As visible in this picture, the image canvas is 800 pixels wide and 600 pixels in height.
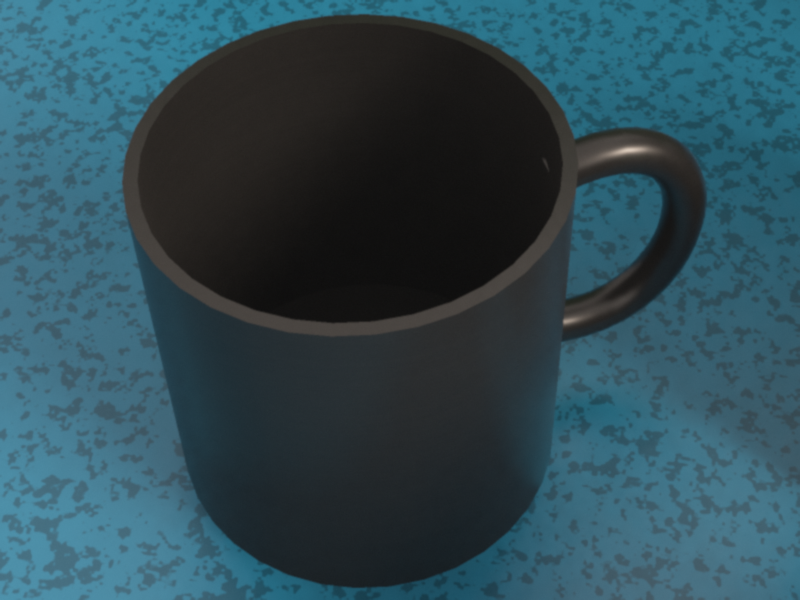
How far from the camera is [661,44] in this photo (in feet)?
1.470

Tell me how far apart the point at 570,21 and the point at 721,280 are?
0.365ft

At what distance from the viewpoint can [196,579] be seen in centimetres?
33.3

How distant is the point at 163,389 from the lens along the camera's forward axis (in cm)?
36.8

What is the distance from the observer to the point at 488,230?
0.350 m

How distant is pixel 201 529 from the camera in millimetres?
342

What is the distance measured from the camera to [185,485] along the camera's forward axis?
0.349 m

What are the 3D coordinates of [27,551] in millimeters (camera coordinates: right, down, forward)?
(-86, 58, 339)

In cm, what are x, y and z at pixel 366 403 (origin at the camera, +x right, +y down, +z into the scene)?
(-0.6, 1.9, 27.8)

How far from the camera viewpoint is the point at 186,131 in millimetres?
314

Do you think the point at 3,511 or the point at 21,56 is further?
the point at 21,56

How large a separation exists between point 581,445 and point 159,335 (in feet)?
0.363

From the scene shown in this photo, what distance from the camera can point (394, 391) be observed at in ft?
0.905

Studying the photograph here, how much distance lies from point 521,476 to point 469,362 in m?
0.058

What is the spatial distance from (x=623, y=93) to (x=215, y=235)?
0.149 meters

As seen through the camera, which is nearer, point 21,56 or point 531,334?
point 531,334

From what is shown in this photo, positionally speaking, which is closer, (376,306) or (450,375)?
(450,375)
